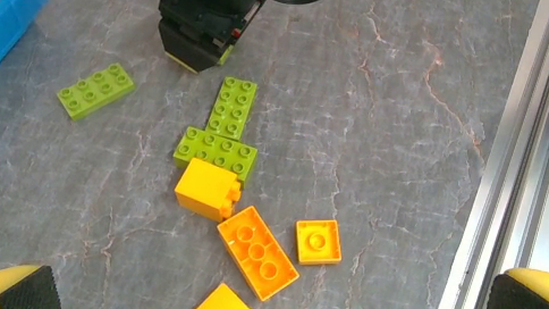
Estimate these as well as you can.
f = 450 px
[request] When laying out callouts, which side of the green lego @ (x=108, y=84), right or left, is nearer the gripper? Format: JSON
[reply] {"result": "right"}
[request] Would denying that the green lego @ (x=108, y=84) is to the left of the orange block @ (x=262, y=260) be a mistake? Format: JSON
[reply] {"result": "yes"}
